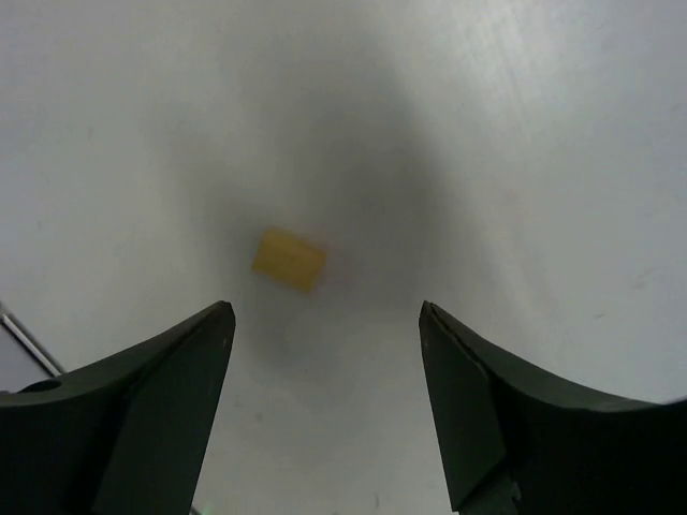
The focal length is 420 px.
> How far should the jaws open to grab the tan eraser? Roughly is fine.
0.03 m
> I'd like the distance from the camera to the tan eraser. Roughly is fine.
0.20 m
